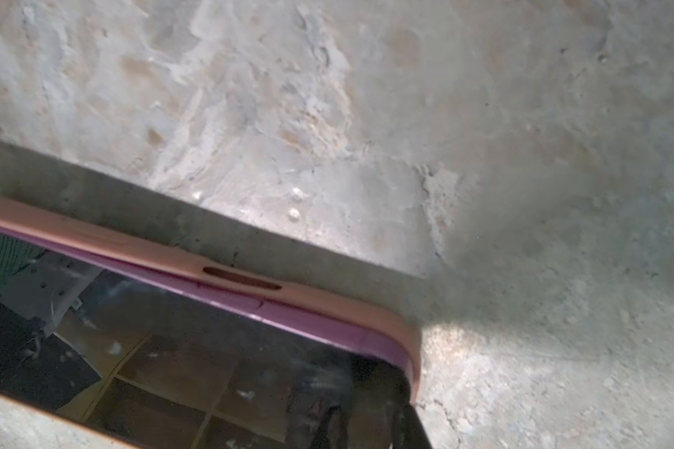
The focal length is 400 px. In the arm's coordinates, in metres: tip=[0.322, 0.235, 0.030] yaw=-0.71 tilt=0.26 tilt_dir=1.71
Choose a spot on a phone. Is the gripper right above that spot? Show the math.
Phone: at (200, 359)
Going straight down, the gripper lands at: (369, 397)
Gap right in the picture: about -0.049 m
Gap up in the picture: about 0.002 m
Picture right, in the arm's axes = (cos(yaw), sin(yaw)) = (cos(-0.71), sin(-0.71)) = (0.758, -0.652)
Picture up, in the arm's axes = (-sin(yaw), cos(yaw)) = (0.652, 0.758)
Move = gap right * picture right + gap up * picture up = -0.049 * (0.758, -0.652) + 0.002 * (0.652, 0.758) = (-0.036, 0.033) m
New position = tip + move = (0.322, 0.235) + (-0.036, 0.033) = (0.286, 0.268) m
Length of the move = sqrt((-0.036)^2 + 0.033^2) = 0.049 m
Lined up (within 0.02 m)? 0.049 >= 0.02, so no
